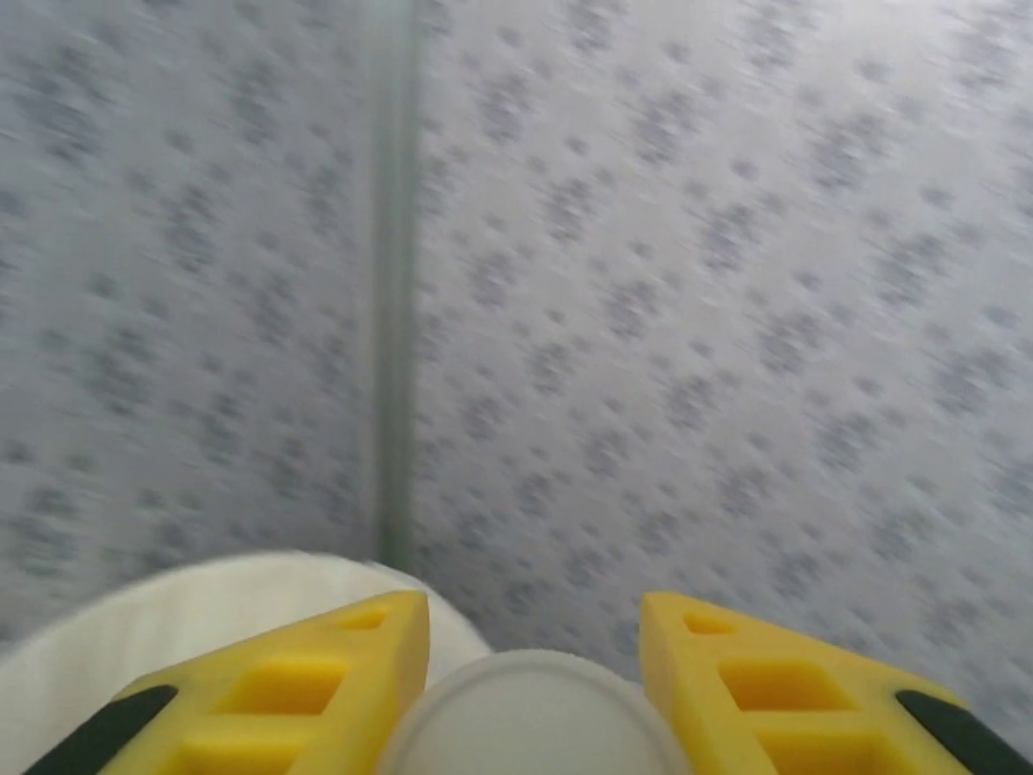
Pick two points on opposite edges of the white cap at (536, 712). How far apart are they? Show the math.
Physical size ~ 2.8 cm
Endpoints: (407, 712), (657, 712)
Apparent size = 657 - 407 = 250 px
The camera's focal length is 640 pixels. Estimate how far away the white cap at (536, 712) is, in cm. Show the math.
Depth = focal length * physical size / apparent size = 640 * 2.8 / 250 = 7.2 cm
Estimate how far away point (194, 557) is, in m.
0.41
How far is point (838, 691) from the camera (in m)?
0.06
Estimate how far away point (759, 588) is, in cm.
53.9
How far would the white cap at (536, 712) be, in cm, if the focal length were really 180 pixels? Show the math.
Depth = focal length * physical size / apparent size = 180 * 2.8 / 250 = 2.0 cm
